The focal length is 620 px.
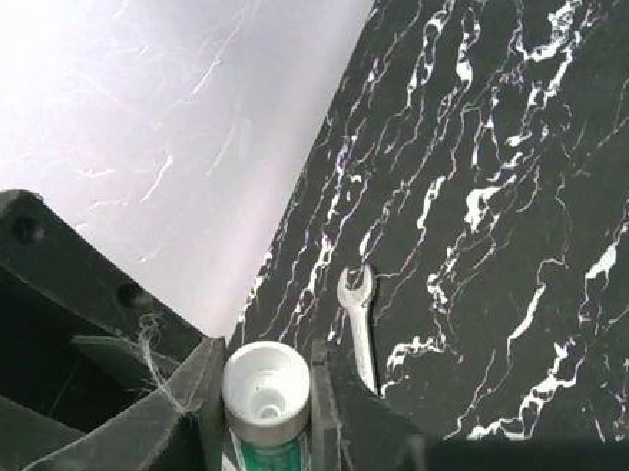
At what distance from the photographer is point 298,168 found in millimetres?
757

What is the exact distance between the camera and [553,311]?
18.13 inches

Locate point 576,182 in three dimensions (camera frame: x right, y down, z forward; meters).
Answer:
(0.199, -0.040, 0.479)

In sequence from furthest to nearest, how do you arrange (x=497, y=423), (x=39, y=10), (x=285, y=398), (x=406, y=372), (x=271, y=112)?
(x=271, y=112)
(x=39, y=10)
(x=406, y=372)
(x=497, y=423)
(x=285, y=398)

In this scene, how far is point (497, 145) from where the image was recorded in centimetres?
54.3

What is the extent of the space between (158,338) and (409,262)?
1.408 ft

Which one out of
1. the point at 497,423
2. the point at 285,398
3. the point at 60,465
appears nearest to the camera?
the point at 60,465

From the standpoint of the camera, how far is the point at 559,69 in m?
0.52

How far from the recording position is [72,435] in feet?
0.49

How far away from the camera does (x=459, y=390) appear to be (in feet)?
1.64

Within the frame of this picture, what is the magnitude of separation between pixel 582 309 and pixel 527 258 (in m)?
0.06

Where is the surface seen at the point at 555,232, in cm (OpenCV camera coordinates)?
(18.4, -0.2, 48.0)

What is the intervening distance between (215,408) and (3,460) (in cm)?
5.5

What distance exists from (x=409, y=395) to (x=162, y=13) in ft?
1.48

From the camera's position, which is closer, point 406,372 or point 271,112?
point 406,372

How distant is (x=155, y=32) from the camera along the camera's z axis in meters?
0.65

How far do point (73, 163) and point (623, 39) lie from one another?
20.12 inches

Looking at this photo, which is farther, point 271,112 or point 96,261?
point 271,112

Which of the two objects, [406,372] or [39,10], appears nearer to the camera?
[406,372]

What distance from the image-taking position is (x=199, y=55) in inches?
26.85

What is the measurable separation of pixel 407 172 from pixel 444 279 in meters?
0.12

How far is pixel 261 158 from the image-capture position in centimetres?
76.2

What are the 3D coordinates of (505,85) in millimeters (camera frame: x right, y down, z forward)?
(167, -131, 558)
